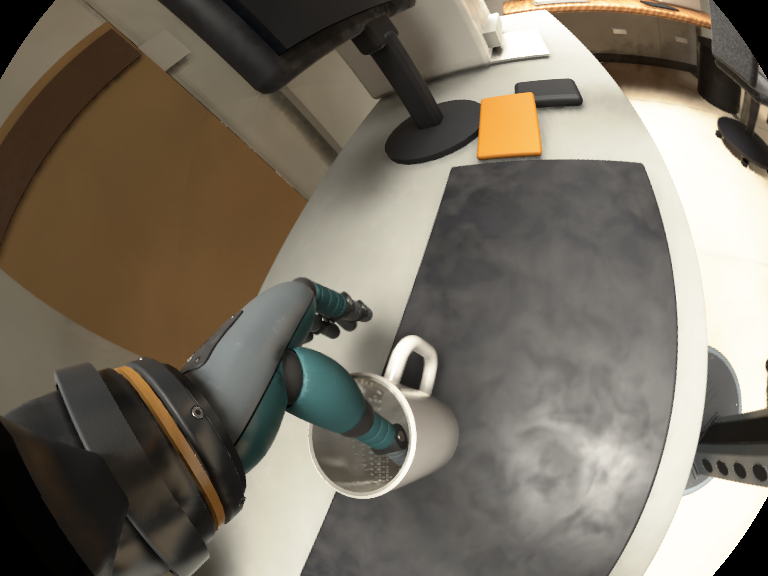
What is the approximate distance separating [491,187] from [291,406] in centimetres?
31.5

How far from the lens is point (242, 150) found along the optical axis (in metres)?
0.825

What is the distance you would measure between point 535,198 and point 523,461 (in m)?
0.263

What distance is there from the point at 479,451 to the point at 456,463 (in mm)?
22

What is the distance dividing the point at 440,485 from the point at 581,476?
11.6 centimetres

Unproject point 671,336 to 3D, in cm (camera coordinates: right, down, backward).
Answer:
(23.6, 4.0, -12.0)

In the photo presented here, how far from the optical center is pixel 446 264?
279 millimetres

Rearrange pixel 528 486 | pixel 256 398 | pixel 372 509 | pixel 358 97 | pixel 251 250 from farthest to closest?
pixel 358 97, pixel 251 250, pixel 372 509, pixel 528 486, pixel 256 398

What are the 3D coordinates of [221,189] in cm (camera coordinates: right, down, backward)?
(-59.5, -36.1, -79.1)

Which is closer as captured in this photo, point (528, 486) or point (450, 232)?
point (528, 486)

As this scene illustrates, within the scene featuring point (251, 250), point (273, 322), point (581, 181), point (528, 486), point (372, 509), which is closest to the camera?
point (273, 322)

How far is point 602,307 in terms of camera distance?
0.170 meters

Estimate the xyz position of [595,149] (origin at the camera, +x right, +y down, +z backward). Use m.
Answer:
(0.291, -0.191, -0.244)

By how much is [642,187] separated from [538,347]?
0.228 meters

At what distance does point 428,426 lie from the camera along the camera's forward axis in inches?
5.46

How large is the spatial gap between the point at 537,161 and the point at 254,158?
996 mm

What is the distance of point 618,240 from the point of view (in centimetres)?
18.0

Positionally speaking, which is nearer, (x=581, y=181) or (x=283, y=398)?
(x=283, y=398)

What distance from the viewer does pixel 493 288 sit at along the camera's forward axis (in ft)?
0.777

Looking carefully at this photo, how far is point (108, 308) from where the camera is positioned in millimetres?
501

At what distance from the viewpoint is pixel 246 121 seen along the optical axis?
0.904 meters

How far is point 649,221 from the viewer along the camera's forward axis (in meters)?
0.163

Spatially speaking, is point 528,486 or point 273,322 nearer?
point 273,322
